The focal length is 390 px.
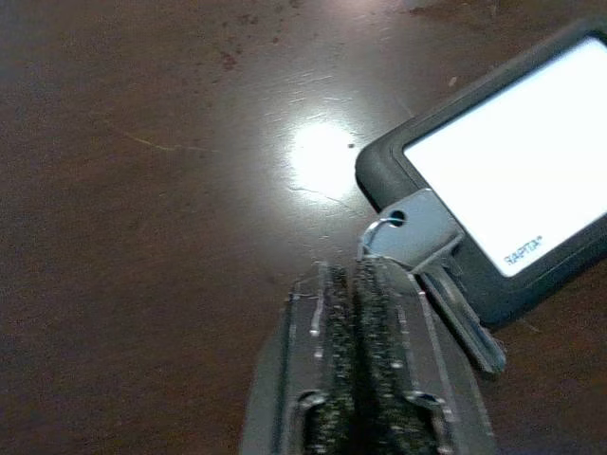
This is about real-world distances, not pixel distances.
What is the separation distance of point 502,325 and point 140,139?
0.134 m

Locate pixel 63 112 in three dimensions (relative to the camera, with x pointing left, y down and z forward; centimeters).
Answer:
(9.4, -4.4, 14.8)

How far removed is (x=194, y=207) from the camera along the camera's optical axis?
12.9 cm

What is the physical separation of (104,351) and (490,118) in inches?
5.48

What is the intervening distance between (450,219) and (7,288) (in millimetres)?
142

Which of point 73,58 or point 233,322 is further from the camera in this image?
point 73,58

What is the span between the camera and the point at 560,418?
0.100 metres

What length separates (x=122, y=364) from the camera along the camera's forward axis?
0.380ft

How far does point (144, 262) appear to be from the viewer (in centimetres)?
12.4

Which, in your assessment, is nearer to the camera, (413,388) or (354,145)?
(413,388)

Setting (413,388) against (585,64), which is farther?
(585,64)

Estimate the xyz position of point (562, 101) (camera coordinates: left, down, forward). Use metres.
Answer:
(-0.079, -0.039, 0.118)

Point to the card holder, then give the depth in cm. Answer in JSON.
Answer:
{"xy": [512, 179], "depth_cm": 11.2}

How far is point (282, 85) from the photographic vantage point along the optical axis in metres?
0.144

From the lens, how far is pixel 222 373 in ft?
0.369

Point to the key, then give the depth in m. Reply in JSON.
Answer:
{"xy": [431, 261], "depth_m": 0.105}

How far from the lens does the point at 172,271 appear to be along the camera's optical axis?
122mm

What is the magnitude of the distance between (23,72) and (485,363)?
19.7cm

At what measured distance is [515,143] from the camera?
11.6cm
